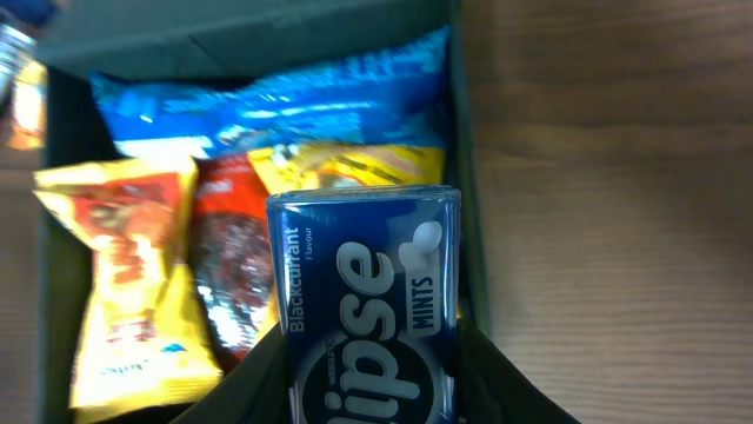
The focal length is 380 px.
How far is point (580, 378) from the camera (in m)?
0.200
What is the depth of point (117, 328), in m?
0.164
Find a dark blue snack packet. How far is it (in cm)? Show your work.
Location: (367, 240)
Opposite edges: (280, 305), (455, 305)
Size in pixels = 455 - 280 = 175 px
Physical size ~ 3.5 cm
Distance = focal length * physical size / size in pixels = 380 * 3.5 / 175 = 7.6 cm
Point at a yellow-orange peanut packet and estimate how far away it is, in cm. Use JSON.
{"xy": [119, 200], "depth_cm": 16.9}
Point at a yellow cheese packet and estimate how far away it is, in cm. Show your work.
Location: (312, 165)
Opposite edges: (255, 170), (444, 158)
Size in pixels = sqrt((444 - 255)**2 + (170 - 158)**2) = 189 px
Physical size ~ 9.8 cm
Distance = focal length * physical size / size in pixels = 380 * 9.8 / 189 = 19.7 cm
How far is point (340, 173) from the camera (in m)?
0.179
